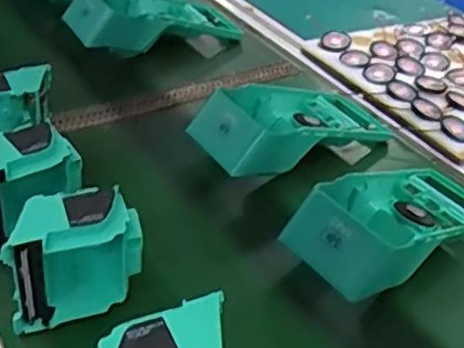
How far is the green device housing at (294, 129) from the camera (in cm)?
58.5
